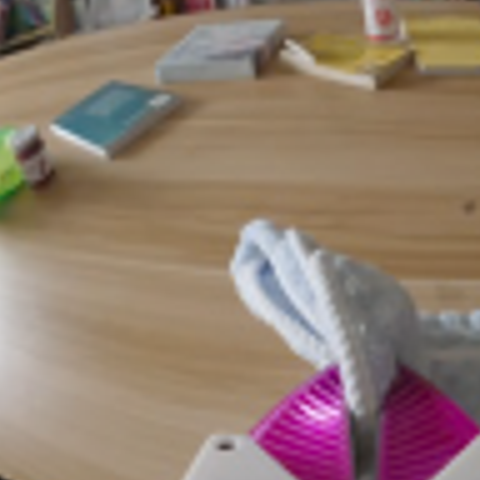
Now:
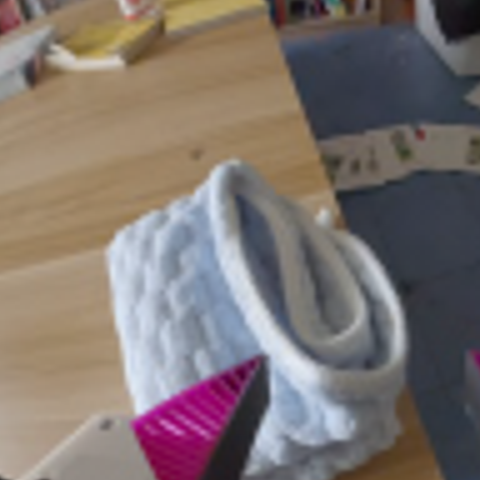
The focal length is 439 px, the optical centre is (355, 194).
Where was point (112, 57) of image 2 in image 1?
[362, 76]
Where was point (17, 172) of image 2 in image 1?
[246, 165]
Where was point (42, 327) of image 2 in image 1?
[277, 344]
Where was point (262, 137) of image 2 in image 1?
out of view
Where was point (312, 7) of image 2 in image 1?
out of view
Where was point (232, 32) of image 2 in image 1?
out of view
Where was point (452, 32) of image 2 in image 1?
out of view
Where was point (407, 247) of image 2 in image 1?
out of view
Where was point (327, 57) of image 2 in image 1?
out of view
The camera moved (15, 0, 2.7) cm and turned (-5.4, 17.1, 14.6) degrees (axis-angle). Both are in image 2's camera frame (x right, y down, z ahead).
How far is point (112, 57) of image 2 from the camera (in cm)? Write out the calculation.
Same point in image 1: (362, 76)
Lens distortion: too large to triangulate
Estimated depth ≈ 61.2 cm
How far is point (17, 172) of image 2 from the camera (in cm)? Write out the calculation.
Same point in image 1: (246, 165)
Lens distortion: too large to triangulate
Estimated depth ≈ 46.2 cm
